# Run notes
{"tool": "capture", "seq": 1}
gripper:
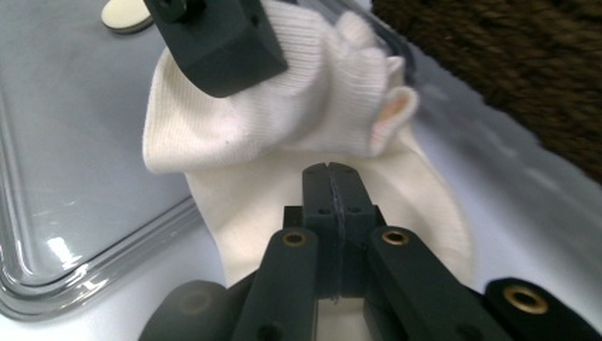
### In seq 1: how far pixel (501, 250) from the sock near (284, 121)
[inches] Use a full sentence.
Between pixel (501, 250) and the sock near (284, 121), the distance is 3.4 inches.

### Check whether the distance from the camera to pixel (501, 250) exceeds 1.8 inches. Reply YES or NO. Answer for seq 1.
YES

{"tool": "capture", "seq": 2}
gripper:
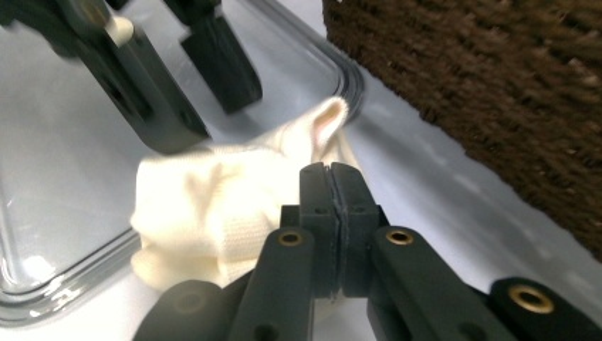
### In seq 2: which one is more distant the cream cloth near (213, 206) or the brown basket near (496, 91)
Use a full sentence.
Depth comparison of the cream cloth near (213, 206) and the brown basket near (496, 91): the farther is the brown basket.

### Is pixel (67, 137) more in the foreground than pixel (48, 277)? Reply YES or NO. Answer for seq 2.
NO

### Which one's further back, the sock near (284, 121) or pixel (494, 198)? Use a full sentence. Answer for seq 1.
Comparing how far the sock near (284, 121) and pixel (494, 198) are from the camera, the farther is pixel (494, 198).

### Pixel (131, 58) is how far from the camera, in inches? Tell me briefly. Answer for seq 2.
In camera coordinates, pixel (131, 58) has a depth of 3.8 inches.

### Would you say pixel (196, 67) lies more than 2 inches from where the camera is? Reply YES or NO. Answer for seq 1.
YES

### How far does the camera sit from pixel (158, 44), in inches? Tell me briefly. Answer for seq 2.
Looking through the camera, pixel (158, 44) is about 7.8 inches away.

